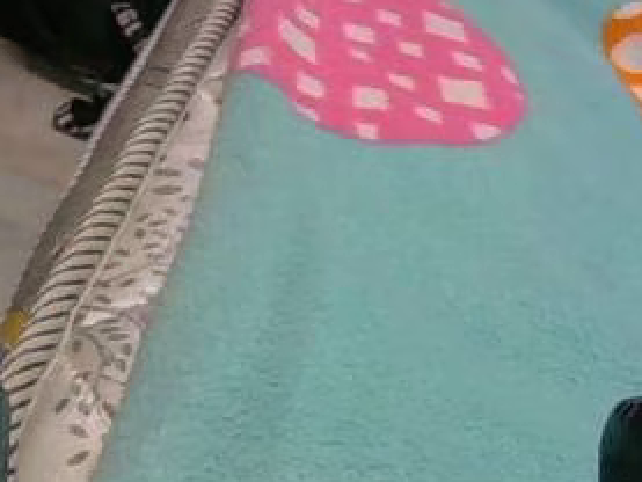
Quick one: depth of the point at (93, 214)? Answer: The camera is 0.271 m from the point at (93, 214).
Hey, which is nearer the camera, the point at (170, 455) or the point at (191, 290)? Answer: The point at (170, 455) is nearer the lens.
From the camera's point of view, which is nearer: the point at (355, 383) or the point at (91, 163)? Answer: The point at (355, 383) is closer.
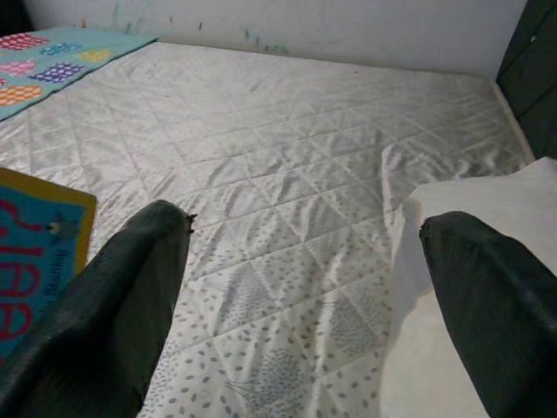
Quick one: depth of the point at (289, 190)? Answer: The camera is 0.676 m from the point at (289, 190).
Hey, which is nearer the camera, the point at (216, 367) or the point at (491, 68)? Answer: The point at (216, 367) is nearer the lens.
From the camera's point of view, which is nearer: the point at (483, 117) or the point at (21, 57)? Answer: The point at (483, 117) is closer.
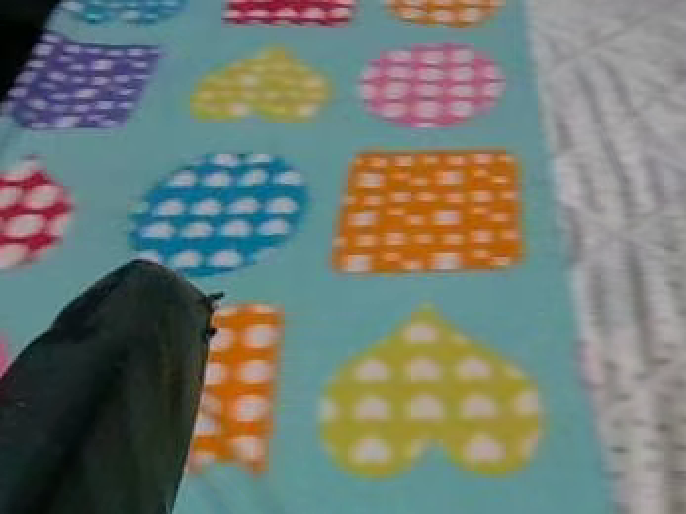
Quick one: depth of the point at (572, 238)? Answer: The camera is 0.563 m from the point at (572, 238).
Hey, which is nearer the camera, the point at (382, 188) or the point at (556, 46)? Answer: The point at (382, 188) is nearer the lens.
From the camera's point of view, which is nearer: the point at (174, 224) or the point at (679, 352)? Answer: The point at (679, 352) is closer.
